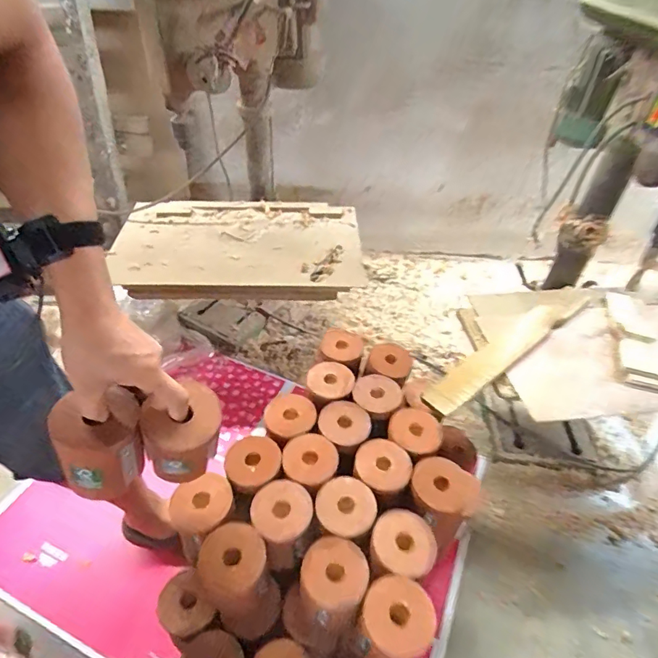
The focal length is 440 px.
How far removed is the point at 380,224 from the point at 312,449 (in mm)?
1155

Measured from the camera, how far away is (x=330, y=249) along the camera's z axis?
3.557 feet

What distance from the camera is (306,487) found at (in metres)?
0.592

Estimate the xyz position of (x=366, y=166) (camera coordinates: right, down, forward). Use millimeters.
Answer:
(128, -557, 1525)

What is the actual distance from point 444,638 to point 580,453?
1.709 feet

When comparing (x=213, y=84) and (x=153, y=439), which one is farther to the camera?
(x=213, y=84)

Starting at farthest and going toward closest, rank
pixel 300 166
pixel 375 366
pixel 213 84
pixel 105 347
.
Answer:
1. pixel 300 166
2. pixel 213 84
3. pixel 375 366
4. pixel 105 347

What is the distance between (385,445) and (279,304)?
0.796 m

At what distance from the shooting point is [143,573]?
865 millimetres

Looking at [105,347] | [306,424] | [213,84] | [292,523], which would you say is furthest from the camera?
[213,84]

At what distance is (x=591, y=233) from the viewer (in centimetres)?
95.5

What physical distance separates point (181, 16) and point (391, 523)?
94.0 cm

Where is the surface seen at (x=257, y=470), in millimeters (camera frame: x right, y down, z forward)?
(-99, 193, 608)

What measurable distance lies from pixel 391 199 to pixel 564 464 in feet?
3.317

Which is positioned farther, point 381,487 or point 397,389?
point 397,389

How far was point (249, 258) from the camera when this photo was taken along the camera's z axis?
40.83 inches

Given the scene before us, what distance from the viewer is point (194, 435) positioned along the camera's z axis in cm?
43.7

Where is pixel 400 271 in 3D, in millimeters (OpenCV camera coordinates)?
(264, -210, 1627)

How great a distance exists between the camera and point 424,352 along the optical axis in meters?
1.288

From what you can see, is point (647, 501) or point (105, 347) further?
point (647, 501)

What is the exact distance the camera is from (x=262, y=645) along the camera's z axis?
0.540 m

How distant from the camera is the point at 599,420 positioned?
44.63 inches

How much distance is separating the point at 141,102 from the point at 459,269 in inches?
45.85
